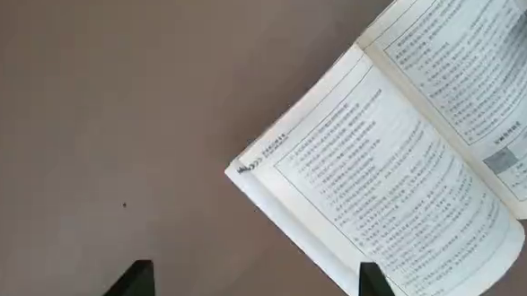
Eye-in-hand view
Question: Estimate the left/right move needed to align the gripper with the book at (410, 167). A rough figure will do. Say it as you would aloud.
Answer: right twelve centimetres

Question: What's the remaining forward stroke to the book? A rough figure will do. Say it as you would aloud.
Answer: fourteen centimetres

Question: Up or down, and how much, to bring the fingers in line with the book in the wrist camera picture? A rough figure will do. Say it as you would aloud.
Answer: up two centimetres

